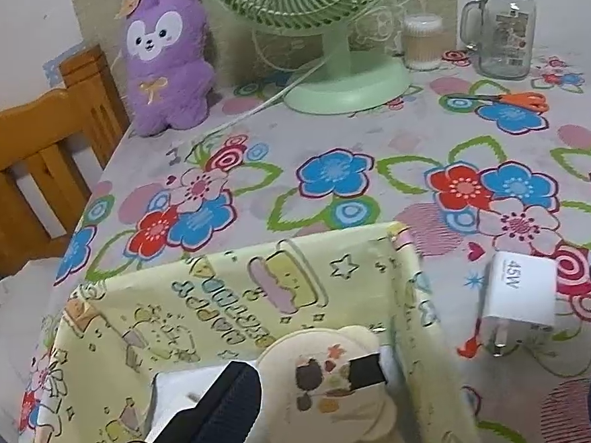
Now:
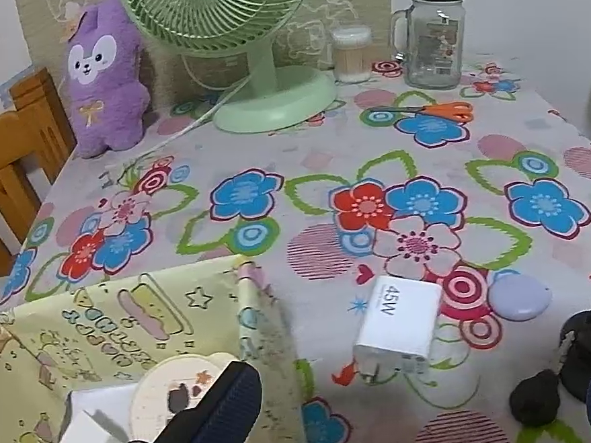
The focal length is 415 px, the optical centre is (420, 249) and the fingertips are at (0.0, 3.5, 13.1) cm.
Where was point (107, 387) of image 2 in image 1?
[204, 368]
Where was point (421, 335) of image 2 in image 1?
[547, 306]
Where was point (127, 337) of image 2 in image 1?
[246, 311]
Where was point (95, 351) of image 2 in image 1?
[203, 328]
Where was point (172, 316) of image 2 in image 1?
[309, 286]
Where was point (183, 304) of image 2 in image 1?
[325, 273]
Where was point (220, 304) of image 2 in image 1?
[364, 273]
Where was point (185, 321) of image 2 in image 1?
[321, 292]
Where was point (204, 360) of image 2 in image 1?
[334, 334]
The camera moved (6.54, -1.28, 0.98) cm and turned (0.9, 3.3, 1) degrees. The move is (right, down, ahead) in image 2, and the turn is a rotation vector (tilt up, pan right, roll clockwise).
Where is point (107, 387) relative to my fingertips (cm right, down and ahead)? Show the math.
Same point in image 1: (204, 368)
Lens distortion: too large to triangulate
Depth by eye ≈ 21.1 cm
Right of the camera ≈ -21.4 cm
Down from the camera ≈ 9.4 cm
Offset = (right, down, depth) − fingertips = (-21.4, 9.4, 21.1) − (0.0, 3.5, 13.1) = (-21.4, 5.9, 8.0) cm
Between the fingers? no
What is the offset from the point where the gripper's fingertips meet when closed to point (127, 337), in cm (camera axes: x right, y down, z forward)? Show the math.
Same point in image 1: (246, 311)
Lens distortion: too large to triangulate
Depth by eye ≈ 19.3 cm
Right of the camera ≈ -17.1 cm
Down from the camera ≈ 5.1 cm
Offset = (right, down, depth) − fingertips = (-17.1, 5.1, 19.3) − (0.0, 3.5, 13.1) = (-17.1, 1.6, 6.2) cm
Between the fingers? no
